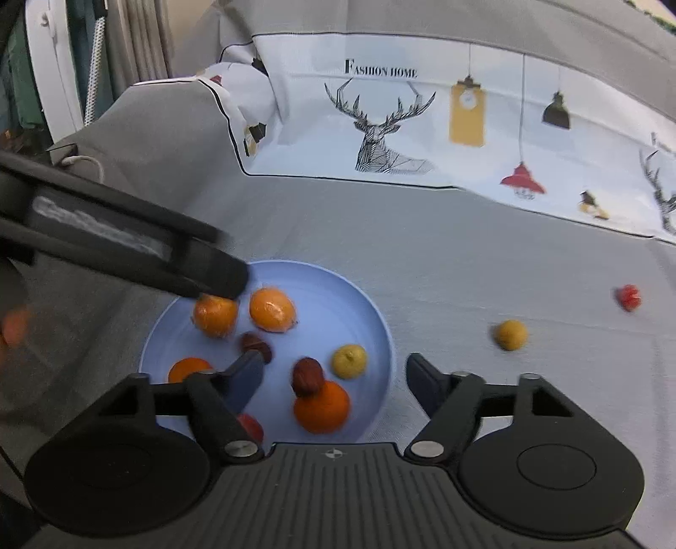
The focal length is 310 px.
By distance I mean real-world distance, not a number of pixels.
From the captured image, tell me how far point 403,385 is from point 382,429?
0.040m

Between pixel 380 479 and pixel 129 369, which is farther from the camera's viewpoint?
pixel 129 369

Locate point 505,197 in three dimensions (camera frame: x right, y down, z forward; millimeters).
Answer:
(252, -127, 410)

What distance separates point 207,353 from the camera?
0.244 metres

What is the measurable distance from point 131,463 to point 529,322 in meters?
0.313

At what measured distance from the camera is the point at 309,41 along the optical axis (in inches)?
17.43

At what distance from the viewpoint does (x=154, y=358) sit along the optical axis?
0.226m

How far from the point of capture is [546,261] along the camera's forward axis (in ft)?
1.042

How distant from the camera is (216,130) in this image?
0.390 metres

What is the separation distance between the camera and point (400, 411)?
21.4 centimetres

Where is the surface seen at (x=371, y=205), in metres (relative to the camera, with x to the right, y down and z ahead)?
(0.046, -0.101, 0.401)

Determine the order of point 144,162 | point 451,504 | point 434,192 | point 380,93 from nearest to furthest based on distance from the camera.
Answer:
point 451,504
point 144,162
point 434,192
point 380,93

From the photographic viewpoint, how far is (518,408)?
68 millimetres

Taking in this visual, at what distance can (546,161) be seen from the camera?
42.5 cm

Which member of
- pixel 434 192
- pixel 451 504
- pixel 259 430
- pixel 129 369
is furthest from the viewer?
pixel 434 192

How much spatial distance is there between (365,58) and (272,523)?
0.601 metres

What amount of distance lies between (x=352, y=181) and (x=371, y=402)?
0.334 m

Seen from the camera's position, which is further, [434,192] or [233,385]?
[434,192]

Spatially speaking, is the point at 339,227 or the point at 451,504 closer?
the point at 451,504

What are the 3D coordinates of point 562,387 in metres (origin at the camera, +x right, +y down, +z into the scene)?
(0.195, 0.090, 0.210)

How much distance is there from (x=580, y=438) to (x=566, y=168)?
0.558 m

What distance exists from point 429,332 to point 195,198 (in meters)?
0.330

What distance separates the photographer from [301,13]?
42.0cm
